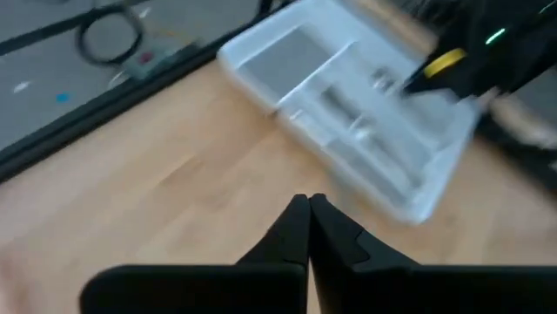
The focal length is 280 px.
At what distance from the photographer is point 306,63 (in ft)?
1.708

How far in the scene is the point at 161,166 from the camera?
14.55 inches

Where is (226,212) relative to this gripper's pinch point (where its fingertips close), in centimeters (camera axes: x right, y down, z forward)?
(-8.0, 4.9, 25.7)

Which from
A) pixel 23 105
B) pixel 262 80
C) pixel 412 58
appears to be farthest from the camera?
pixel 23 105

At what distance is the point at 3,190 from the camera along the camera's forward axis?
1.021 feet

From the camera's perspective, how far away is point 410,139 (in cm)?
48.8

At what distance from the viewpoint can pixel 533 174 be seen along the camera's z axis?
0.541 meters

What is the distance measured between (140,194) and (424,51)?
64.6 cm

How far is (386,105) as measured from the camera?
49.6 cm

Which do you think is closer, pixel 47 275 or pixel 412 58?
pixel 47 275

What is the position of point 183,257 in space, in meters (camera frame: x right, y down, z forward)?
(-0.115, 0.115, 0.330)

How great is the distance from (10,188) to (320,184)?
0.379 m

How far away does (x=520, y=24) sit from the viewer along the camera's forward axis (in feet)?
0.889

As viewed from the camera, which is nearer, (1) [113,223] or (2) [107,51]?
(1) [113,223]

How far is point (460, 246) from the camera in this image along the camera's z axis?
43.8cm

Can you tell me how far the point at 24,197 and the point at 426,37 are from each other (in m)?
0.798

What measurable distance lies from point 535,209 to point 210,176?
1.931 ft

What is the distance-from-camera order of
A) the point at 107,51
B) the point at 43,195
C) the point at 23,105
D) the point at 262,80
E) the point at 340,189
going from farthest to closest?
the point at 107,51, the point at 23,105, the point at 262,80, the point at 340,189, the point at 43,195

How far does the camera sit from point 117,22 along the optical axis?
4.886 ft

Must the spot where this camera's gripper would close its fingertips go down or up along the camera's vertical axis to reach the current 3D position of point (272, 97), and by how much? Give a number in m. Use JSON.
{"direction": "up", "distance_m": 0.112}

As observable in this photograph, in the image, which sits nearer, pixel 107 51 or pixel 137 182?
pixel 137 182

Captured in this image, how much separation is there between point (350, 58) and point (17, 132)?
139.1cm

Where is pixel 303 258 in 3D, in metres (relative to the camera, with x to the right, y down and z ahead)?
(0.005, 0.021, 0.061)

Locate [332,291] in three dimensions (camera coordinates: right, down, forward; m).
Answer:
(0.013, 0.033, 0.070)

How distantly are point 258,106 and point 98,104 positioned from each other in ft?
0.720

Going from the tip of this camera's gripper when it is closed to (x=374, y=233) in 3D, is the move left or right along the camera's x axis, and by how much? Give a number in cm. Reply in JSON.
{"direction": "right", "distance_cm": 12.6}

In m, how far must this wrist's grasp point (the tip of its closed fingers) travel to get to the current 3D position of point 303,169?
0.317
